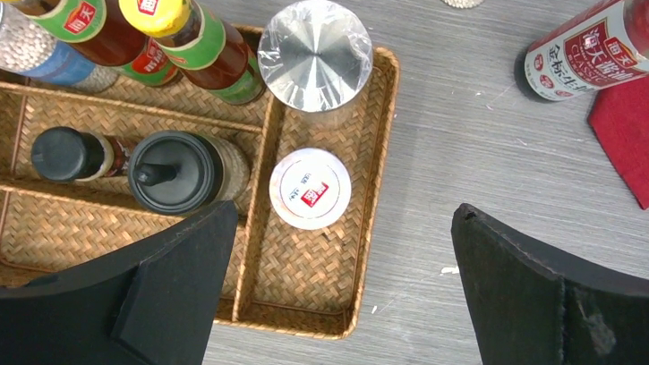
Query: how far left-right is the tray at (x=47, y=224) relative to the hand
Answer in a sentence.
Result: Seen from the wrist camera, the tray at (x=47, y=224) is offset from the fingertips by 29.2 centimeters to the left.
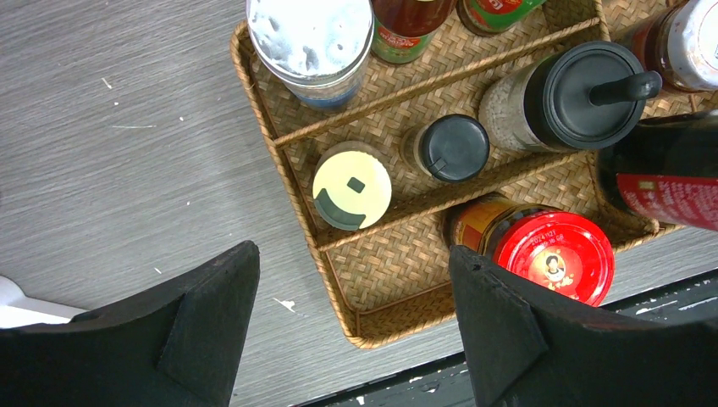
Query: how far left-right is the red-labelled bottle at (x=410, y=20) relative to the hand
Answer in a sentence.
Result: Seen from the wrist camera, the red-labelled bottle at (x=410, y=20) is offset from the fingertips by 3.2 centimeters to the right.
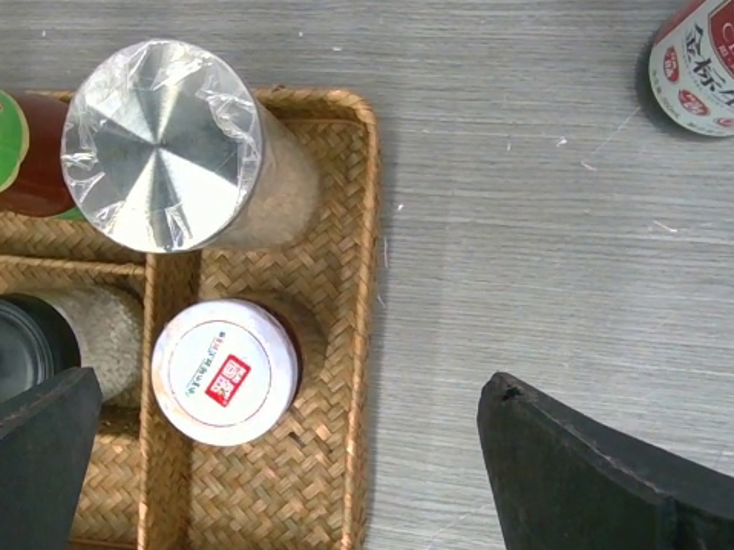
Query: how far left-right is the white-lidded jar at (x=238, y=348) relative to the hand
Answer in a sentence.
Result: Seen from the wrist camera, the white-lidded jar at (x=238, y=348) is offset from the fingertips by 2.0 centimeters to the left.
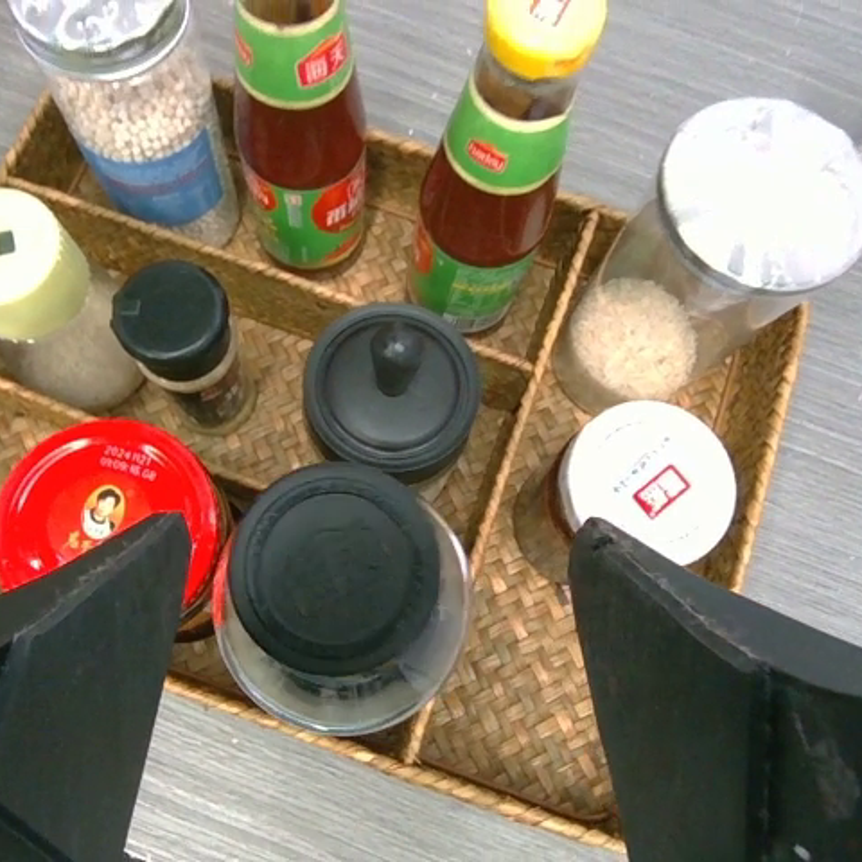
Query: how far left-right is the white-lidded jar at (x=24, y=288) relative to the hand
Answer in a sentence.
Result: Seen from the wrist camera, the white-lidded jar at (x=24, y=288) is offset from the fingertips by 12.4 centimeters to the left.
